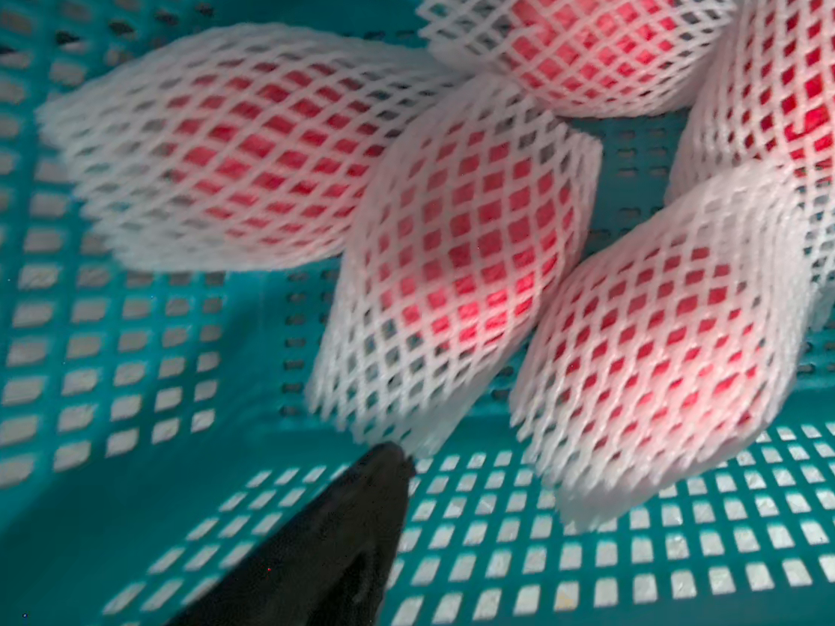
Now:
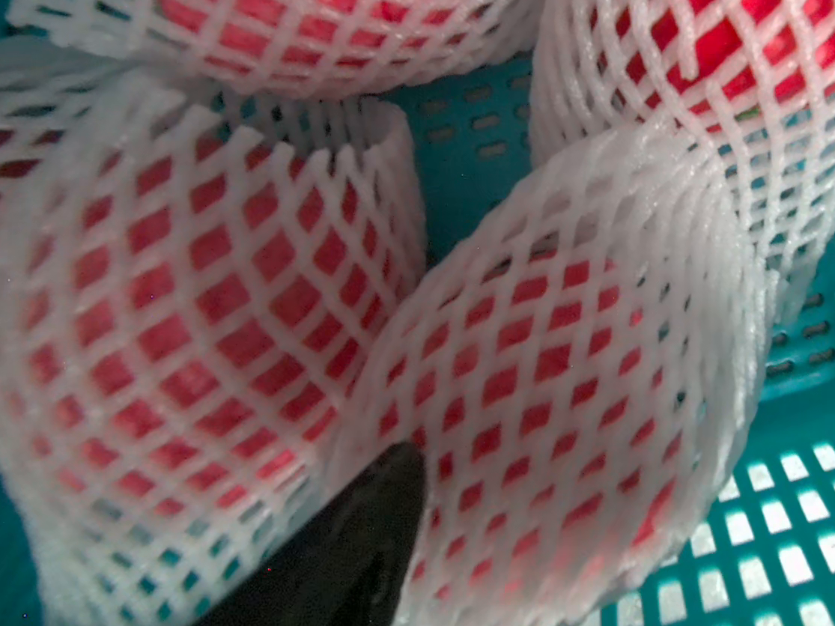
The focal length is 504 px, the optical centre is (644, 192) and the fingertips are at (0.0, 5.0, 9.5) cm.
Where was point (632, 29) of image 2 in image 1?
[770, 101]
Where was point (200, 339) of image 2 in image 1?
[474, 231]
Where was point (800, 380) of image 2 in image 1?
[819, 381]
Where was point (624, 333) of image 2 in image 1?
[734, 294]
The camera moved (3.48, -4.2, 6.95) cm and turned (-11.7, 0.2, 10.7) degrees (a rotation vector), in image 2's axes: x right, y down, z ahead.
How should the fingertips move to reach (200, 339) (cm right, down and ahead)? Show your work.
Match in image 1: (474, 231)
Lens distortion: small
Without the rotation = (474, 231) rotated by (11.7, -0.2, -10.7) degrees = (473, 159)
Disparity in x = 473 - 200 = 273 px
Pixels from centre = 473 - 644 = -171 px
Depth = (focal length * move right - pixels from centre * move ahead) / disparity = (504 * 3.48 - (-171) * 6.95) / 273 = (1753.92 - (-1188.45)) / 273 = 2942.37 / 273 = 10.8 cm
Right of the camera ~ -9.5 cm
Down from the camera ~ 3.0 cm
Offset = (right, down, depth) - fingertips = (-9.5, 3.0, 10.8) - (0.0, 5.0, 9.5) = (-9.5, -2.0, 1.3) cm
Between the fingers? no
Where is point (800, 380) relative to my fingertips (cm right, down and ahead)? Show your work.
Match in image 1: (819, 381)
Lens distortion: small
Without the rotation = (819, 381) rotated by (11.7, -0.2, -10.7) degrees = (830, 238)
Disparity in y = 238 - 380 = -142 px
Pixels from centre = 238 - 192 = 46 px
Depth = (focal length * move down - pixels from centre * move ahead) / disparity = (504 * (-4.2) - 46 * 6.95) / (-142) = (-2116.8 - 319.7) / (-142) = -2436.5 / (-142) = 17.2 cm
Right of the camera ~ 5.4 cm
Down from the camera ~ 6.0 cm
Offset = (right, down, depth) - fingertips = (5.4, 6.0, 17.2) - (0.0, 5.0, 9.5) = (5.4, 1.0, 7.7) cm
Between the fingers? no
